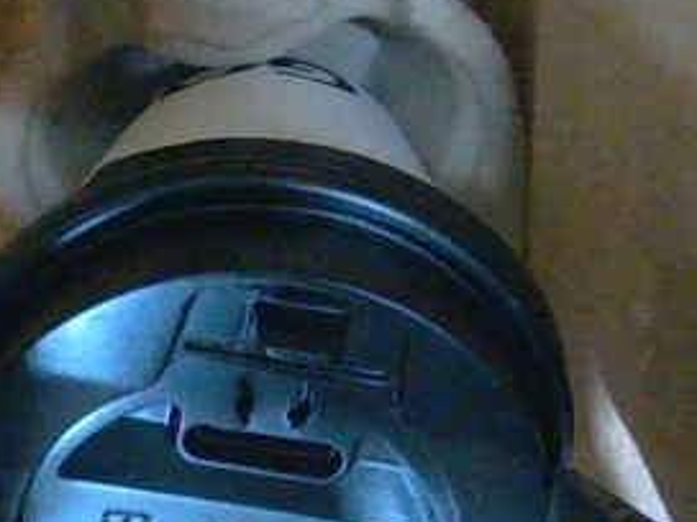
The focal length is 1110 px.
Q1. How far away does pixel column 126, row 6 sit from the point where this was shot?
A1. Pixel column 126, row 6 sits about 19.7 centimeters away.

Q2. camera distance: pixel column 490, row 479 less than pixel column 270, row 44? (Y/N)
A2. Y.

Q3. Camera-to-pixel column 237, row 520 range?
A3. 14.0 centimeters or so.

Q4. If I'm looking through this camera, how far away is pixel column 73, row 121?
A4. It's about 20.9 centimeters away.

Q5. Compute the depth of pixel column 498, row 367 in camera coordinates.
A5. Its depth is about 13.1 centimeters.

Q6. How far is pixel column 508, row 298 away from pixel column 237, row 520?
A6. About 4.4 centimeters apart.

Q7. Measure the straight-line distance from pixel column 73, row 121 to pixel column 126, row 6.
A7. Looks like 2.5 centimeters.

